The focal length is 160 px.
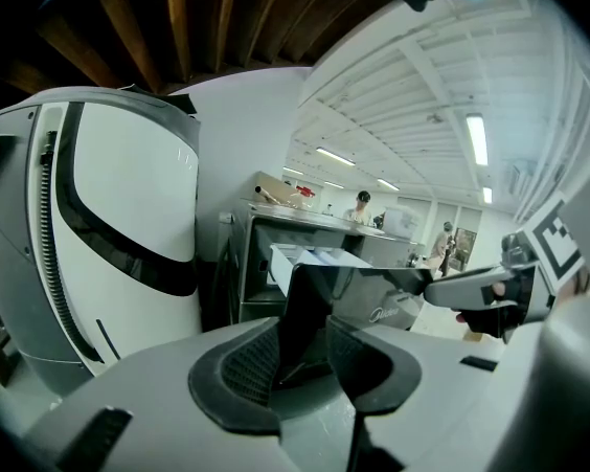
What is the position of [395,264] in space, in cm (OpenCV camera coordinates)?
(25.7, 7.1, 35.5)

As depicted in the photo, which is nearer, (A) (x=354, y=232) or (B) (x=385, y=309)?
(B) (x=385, y=309)

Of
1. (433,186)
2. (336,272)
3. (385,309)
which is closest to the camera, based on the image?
(336,272)

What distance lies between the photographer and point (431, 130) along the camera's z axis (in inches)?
66.71

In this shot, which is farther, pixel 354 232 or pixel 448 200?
pixel 448 200

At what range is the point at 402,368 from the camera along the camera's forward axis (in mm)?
43

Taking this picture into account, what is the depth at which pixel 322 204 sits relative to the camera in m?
6.318

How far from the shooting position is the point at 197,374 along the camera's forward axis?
4.5cm

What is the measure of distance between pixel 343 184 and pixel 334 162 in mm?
1501

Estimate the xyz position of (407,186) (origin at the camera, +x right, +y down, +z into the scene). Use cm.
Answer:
(375.8, -170.0, 451.1)

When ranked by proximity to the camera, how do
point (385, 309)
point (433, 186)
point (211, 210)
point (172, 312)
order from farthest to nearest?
point (433, 186)
point (211, 210)
point (172, 312)
point (385, 309)

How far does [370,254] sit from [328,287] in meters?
0.228

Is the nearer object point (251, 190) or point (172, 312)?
point (172, 312)

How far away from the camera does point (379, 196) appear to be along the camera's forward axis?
563.6 cm

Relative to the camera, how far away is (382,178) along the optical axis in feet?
15.384

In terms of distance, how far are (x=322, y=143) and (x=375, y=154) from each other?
1.276 metres

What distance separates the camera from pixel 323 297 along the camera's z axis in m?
0.107

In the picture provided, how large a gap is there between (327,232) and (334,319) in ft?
0.560

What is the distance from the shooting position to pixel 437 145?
1974mm

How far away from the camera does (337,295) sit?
11.0 cm

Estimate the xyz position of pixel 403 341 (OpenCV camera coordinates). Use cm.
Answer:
(5.5, 5.4, 6.1)

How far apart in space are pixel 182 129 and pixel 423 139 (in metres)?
3.342

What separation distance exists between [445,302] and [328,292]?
0.137 metres
